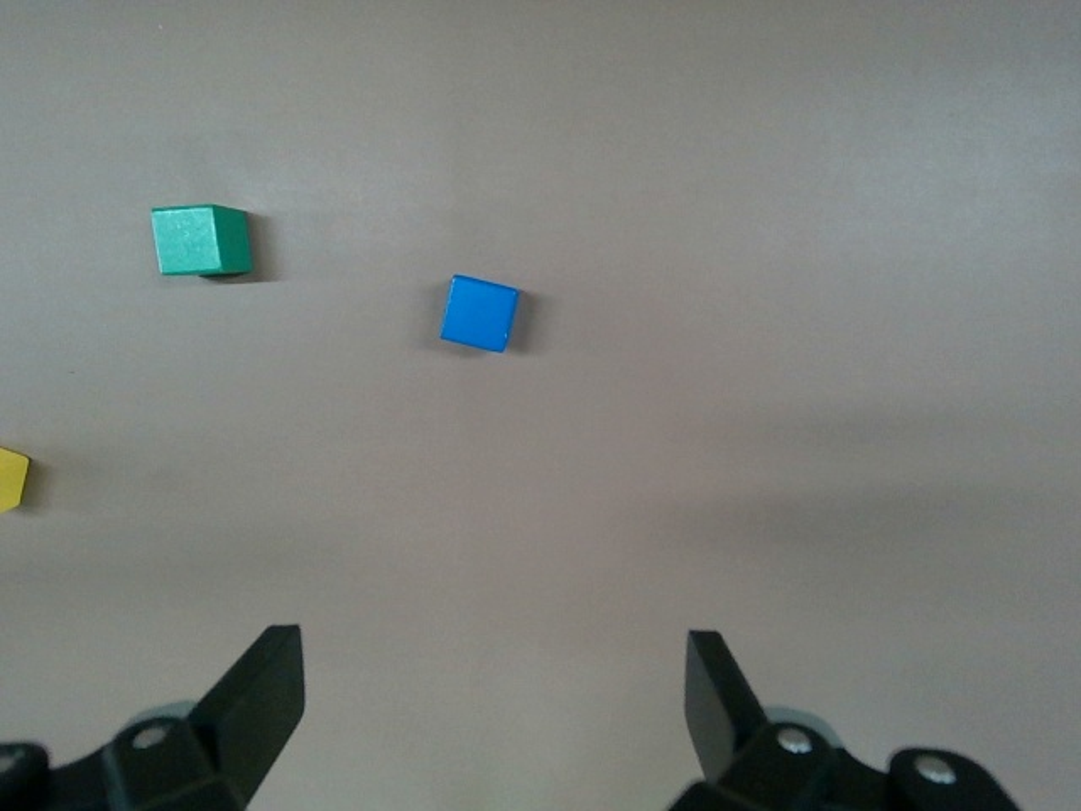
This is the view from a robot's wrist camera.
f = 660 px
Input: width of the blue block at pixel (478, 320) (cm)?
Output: Maybe 4.8 cm.
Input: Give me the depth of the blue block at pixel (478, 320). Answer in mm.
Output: I'd say 466 mm.
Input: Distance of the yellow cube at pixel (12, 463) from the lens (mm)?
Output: Depth: 558 mm.
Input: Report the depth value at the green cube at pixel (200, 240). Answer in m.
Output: About 0.487 m.
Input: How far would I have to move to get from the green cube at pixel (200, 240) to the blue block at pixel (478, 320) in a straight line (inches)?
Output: About 8.7 in apart.
